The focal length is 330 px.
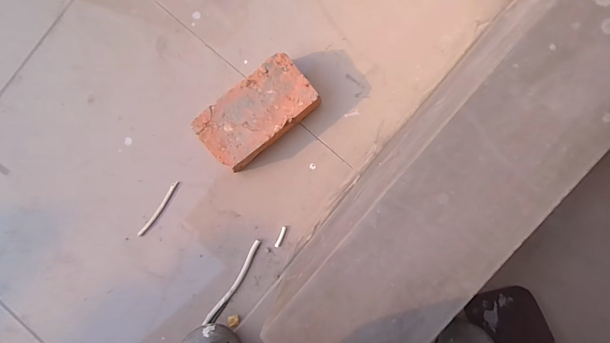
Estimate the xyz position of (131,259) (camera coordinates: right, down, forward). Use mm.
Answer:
(-297, 150, 568)

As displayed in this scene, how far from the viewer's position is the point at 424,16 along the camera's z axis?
0.555 meters

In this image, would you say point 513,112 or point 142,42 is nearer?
point 513,112

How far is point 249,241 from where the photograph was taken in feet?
1.841

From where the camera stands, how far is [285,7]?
57.7cm

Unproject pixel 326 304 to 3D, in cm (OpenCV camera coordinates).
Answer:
(2.1, 13.2, 33.1)

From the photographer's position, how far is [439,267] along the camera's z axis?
1.067ft

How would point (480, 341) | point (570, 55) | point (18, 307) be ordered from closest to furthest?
point (570, 55)
point (480, 341)
point (18, 307)

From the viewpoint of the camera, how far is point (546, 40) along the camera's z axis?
1.032 feet

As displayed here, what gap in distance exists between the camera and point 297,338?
331 mm

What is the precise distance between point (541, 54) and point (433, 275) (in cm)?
23.4

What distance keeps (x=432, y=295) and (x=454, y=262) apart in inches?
1.53

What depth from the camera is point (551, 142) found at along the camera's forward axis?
1.036 feet

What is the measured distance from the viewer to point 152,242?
0.569 metres

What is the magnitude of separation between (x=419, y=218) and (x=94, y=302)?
0.558 m

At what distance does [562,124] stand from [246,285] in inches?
19.04

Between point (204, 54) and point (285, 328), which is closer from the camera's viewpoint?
point (285, 328)

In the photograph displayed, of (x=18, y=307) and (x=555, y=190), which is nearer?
(x=555, y=190)

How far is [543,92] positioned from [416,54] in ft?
0.877

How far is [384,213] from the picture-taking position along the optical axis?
327 mm

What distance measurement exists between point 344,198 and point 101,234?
0.419m

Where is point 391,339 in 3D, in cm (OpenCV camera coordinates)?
(8.5, 16.6, 32.8)

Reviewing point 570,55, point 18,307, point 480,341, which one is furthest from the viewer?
point 18,307
